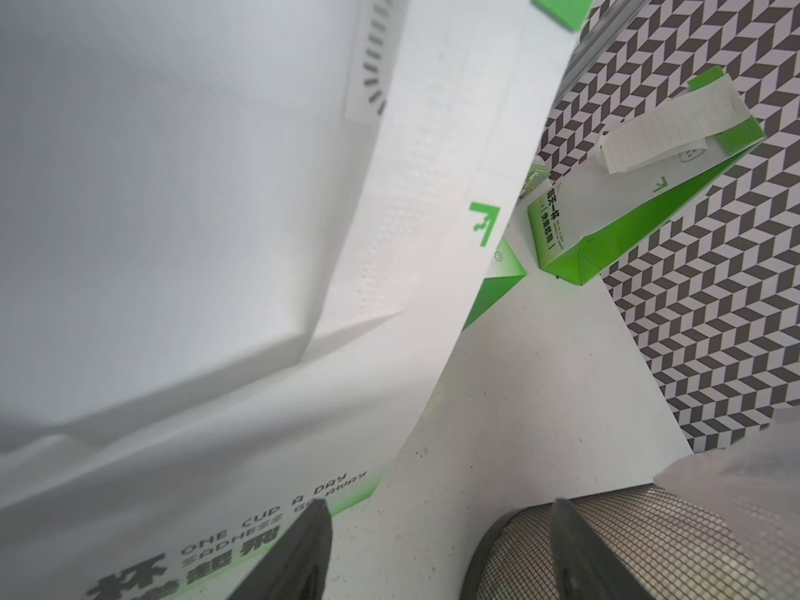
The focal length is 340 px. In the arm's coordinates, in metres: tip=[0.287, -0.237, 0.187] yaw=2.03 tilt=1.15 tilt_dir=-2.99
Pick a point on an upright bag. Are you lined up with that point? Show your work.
Upright bag: pixel (113, 248)
Where the gripper would land if it went straight down: (271, 539)
Error right in the picture ≈ -0.078 m
Error up in the picture ≈ 0.027 m
Picture right, in the arm's axes = (cos(yaw), sin(yaw)) = (cos(2.03), sin(2.03)) = (-0.443, 0.896)
Picture up, in the arm's axes = (-sin(yaw), cos(yaw)) = (-0.896, -0.443)
Move = error right · picture right + error up · picture up = -0.078 · (-0.443, 0.896) + 0.027 · (-0.896, -0.443) = (0.010, -0.082) m
Target = tip + move = (0.287, -0.237) + (0.010, -0.082) = (0.297, -0.319) m
Distance to move = √(0.010² + (-0.082)²) = 0.083 m
Lined up (within 0.02 m)? 0.083 ≥ 0.02, so no
